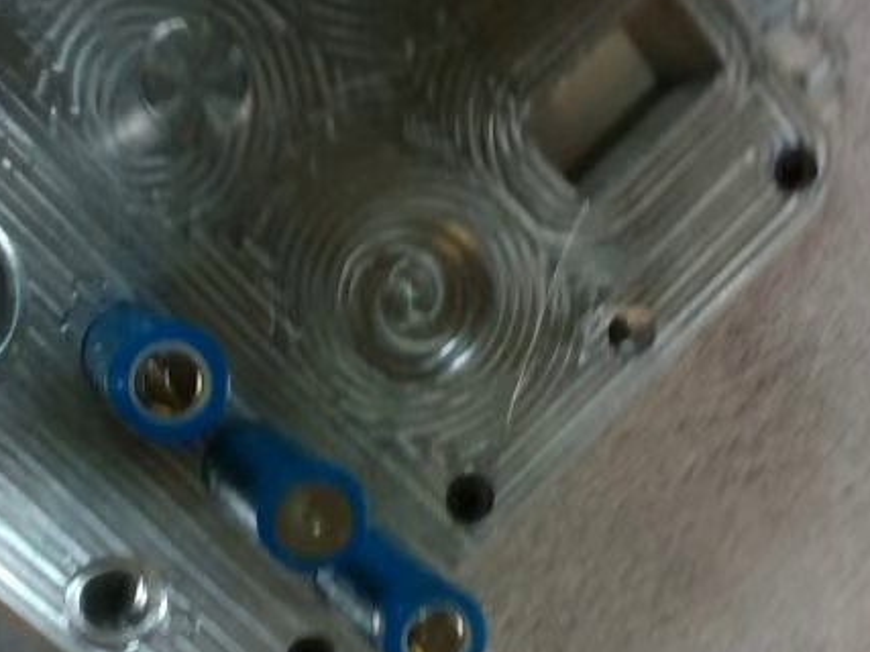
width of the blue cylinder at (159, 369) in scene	0.8 in
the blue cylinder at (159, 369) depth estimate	8.1 in
